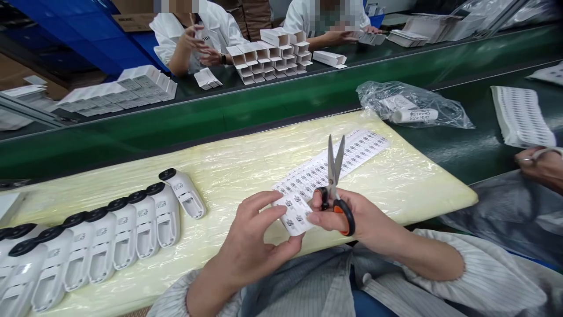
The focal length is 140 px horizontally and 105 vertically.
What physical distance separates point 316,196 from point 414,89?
0.420m

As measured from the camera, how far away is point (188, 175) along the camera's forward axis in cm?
32.6

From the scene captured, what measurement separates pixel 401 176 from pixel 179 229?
1.494 ft

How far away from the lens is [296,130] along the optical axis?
0.379 m

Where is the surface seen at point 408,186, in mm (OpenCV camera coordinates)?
(244, 80, 271)

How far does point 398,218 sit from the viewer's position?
24.7 cm

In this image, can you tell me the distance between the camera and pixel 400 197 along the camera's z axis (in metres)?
0.260

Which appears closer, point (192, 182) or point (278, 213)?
point (278, 213)

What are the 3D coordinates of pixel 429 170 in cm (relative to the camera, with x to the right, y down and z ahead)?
(30.4, 4.1, 28.8)

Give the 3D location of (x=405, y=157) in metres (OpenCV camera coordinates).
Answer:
(0.271, 0.003, 0.309)

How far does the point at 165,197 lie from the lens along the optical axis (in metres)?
0.276

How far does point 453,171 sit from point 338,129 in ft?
0.899

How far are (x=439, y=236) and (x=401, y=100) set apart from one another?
1.464ft

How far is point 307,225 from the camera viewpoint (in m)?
0.176

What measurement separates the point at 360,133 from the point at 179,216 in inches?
18.48

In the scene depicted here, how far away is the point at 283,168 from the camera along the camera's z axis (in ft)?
1.042

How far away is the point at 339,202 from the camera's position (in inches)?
6.28

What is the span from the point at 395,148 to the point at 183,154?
52.6 centimetres

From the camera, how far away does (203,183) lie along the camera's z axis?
12.21 inches
